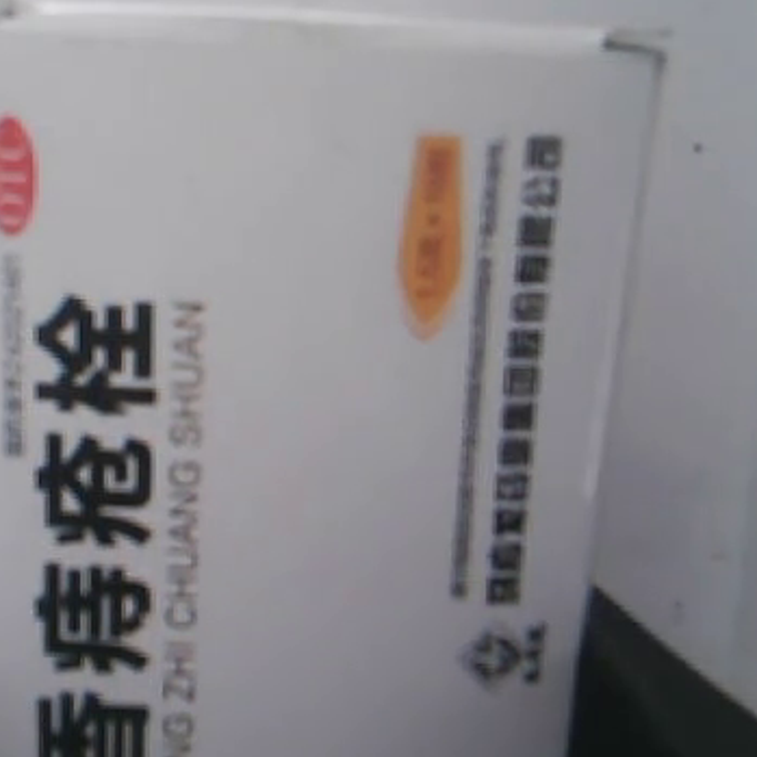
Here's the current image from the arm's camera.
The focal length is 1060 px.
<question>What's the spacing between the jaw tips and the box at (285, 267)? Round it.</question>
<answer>around 6 cm</answer>
